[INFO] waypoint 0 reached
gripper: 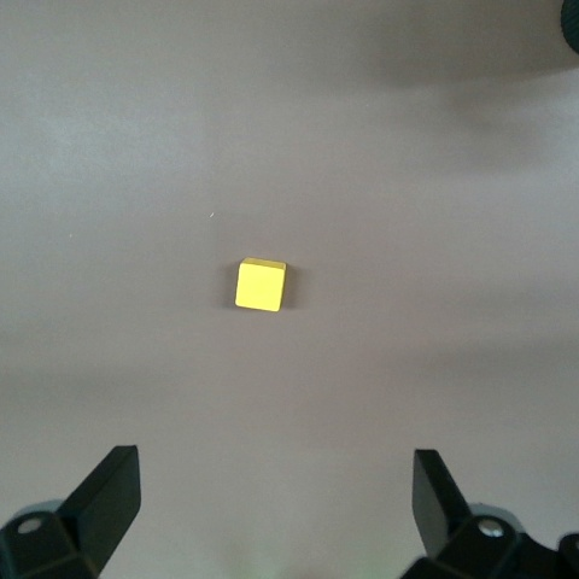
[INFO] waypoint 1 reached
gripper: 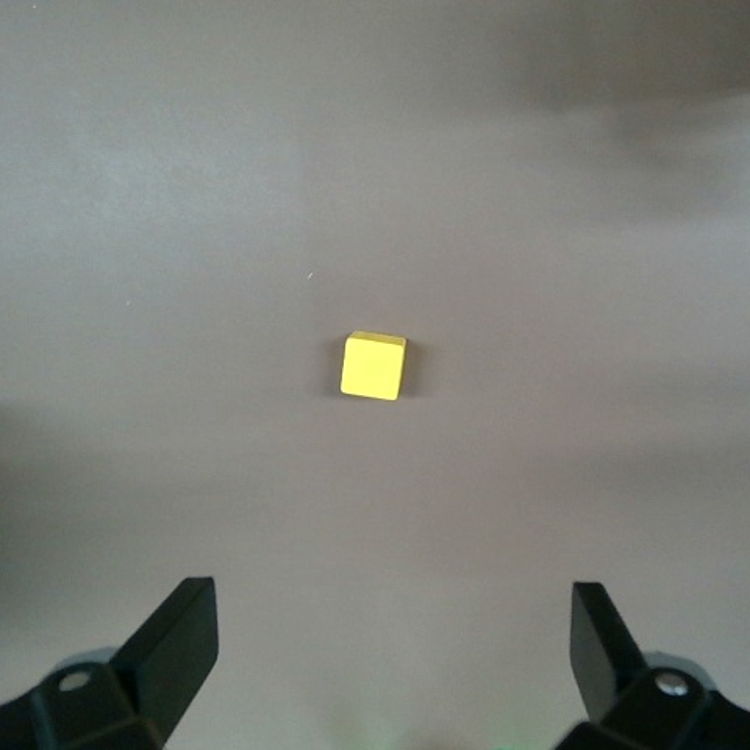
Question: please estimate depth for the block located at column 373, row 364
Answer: 52.6 cm

